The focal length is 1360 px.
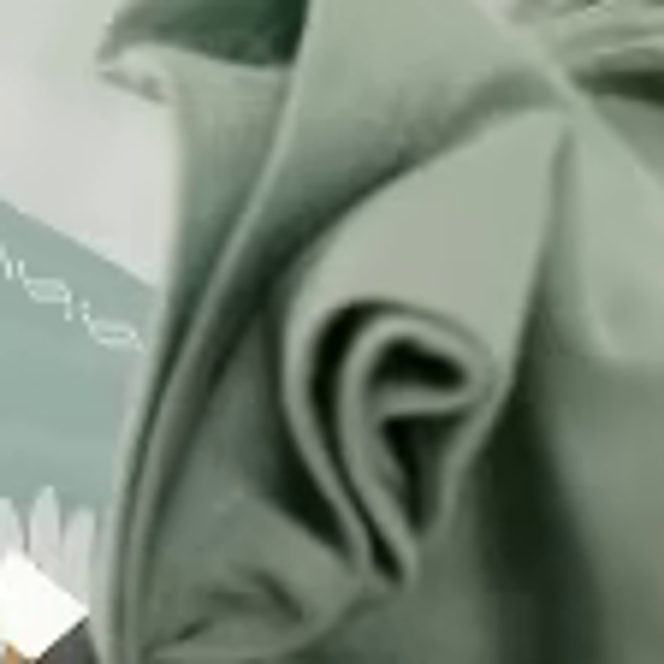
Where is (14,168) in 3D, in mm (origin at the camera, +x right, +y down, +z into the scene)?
(-103, -54, 436)

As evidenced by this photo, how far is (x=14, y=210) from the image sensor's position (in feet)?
1.428

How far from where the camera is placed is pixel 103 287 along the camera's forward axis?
0.407 metres

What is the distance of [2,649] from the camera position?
0.432 metres

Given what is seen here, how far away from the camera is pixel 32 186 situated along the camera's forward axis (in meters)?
0.430

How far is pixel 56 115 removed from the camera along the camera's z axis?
42.3cm

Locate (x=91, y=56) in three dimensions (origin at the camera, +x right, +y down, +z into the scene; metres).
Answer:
(-0.073, -0.085, 0.413)

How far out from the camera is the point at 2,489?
43.5cm

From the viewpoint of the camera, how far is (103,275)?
1.337 feet

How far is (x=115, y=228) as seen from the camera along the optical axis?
0.405 metres

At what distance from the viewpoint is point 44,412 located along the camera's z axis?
1.386 ft
